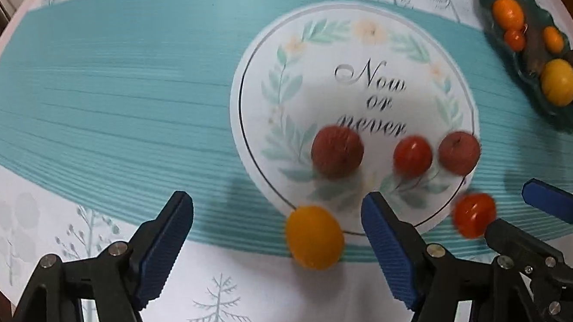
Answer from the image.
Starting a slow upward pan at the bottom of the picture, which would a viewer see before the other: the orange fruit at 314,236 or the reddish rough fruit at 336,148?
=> the orange fruit
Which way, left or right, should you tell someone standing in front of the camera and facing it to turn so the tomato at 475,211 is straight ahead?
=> left
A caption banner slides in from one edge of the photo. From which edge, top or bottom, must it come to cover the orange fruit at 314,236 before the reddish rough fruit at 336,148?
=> bottom
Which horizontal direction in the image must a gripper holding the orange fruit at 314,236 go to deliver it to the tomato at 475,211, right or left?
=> right
